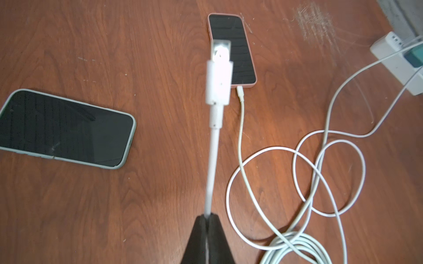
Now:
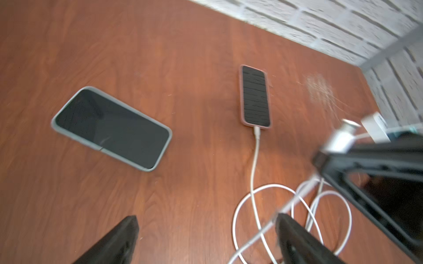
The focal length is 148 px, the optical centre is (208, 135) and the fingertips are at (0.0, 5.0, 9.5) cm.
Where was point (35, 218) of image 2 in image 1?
out of view
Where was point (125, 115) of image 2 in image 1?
[72, 112]
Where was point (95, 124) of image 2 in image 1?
[40, 131]
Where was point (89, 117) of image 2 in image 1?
[31, 125]
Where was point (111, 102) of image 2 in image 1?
[52, 101]
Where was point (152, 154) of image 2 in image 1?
[118, 148]
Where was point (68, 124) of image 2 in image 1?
[8, 139]
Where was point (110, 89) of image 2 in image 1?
[51, 84]
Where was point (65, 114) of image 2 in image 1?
[2, 127]
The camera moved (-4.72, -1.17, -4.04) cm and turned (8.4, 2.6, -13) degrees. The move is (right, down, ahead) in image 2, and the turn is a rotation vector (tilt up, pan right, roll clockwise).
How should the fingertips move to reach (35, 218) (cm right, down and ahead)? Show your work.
In image 1: out of view, so can't triangulate
Estimated depth ~ 17.2 cm
Right of the camera ~ -20.2 cm
Down from the camera ~ 9.1 cm
Offset = (right, down, depth) - fingertips = (-20.2, 9.1, 17.2) - (0.0, 5.0, 9.5) = (-20.2, 4.1, 7.7) cm
Between the fingers? no
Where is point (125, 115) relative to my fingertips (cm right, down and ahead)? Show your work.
In image 1: (72, 112)
Lens distortion: small
Without the rotation = (72, 112) rotated by (-8.4, -2.6, 13) degrees = (70, 102)
Parallax in x = 70 - 125 = -55 px
Pixels from centre = 70 - 208 = -138 px
Depth = (focal length * move right - pixels from centre * move ahead) / parallax = (148 * (-4.72) - (-138) * (-4.04)) / (-55) = (-698.56 - 557.52) / (-55) = -1256.08 / (-55) = 22.8 cm
Right of the camera ~ -12.7 cm
Down from the camera ~ -2.8 cm
Offset = (right, down, depth) - fingertips = (-12.7, -2.8, 22.8) - (0.0, 5.0, 9.5) = (-12.7, -7.8, 13.3) cm
Between the fingers? no
